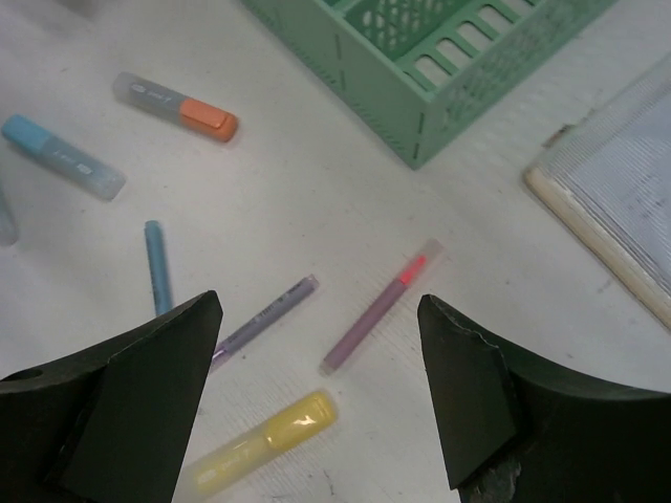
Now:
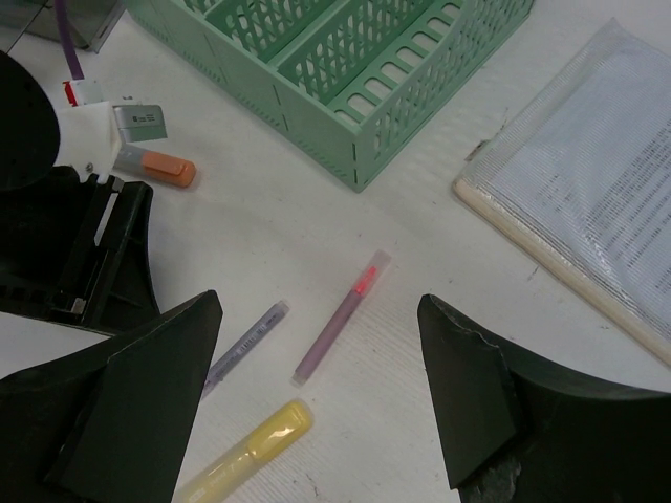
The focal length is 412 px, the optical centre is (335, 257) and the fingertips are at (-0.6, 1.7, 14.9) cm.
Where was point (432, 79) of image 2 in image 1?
[519, 48]
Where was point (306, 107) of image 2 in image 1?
[373, 65]
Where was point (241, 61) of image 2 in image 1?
[303, 2]
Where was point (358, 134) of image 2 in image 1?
[430, 104]
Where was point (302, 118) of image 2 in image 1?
[364, 78]
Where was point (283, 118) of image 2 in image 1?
[341, 76]
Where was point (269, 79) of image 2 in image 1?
[333, 27]
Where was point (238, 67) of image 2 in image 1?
[297, 10]
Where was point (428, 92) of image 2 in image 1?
[512, 63]
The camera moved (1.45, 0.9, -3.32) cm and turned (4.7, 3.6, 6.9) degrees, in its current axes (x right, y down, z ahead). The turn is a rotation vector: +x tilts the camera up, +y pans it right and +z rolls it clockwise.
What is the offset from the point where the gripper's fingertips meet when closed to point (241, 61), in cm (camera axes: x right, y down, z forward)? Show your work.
Same point in image 1: (303, 2)
Lens distortion: small
Corrected for the turn = (303, 2) rotated by (-4.7, -3.6, -6.9) degrees = (251, 51)
Disparity in x = 251 - 241 = 10 px
Pixels from centre = 251 - 335 = -84 px
Depth = (focal length × move right - pixels from centre × move ahead) / disparity = (412 × 1.45 - (-84) × (-3.32)) / 10 = (597.4 - 278.88) / 10 = 318.52 / 10 = 31.9 cm
Right of the camera ≈ -7.3 cm
Down from the camera ≈ -15.3 cm
Offset = (right, down, depth) - fingertips = (-7.3, -15.3, 31.9) - (-0.6, 1.7, 14.9) = (-6.7, -17.0, 17.0) cm
Between the fingers? no
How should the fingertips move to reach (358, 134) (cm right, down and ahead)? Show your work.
Same point in image 1: (430, 104)
Lens distortion: small
Corrected for the turn = (430, 104) rotated by (-4.7, -3.6, -6.9) degrees = (385, 134)
Disparity in x = 385 - 358 = 27 px
Pixels from centre = 385 - 335 = 50 px
Depth = (focal length × move right - pixels from centre × move ahead) / disparity = (412 × 1.45 - 50 × (-3.32)) / 27 = (597.4 - (-166)) / 27 = 763.4 / 27 = 28.3 cm
Right of the camera = (x - centre x) × depth / focal length = (358 - 335) × 28.3 / 412 = 1.6 cm
Down from the camera = (y - centre y) × depth / focal length = (134 - 257) × 28.3 / 412 = -8.4 cm
Offset = (right, down, depth) - fingertips = (1.6, -8.4, 28.3) - (-0.6, 1.7, 14.9) = (2.2, -10.1, 13.4) cm
Between the fingers? no
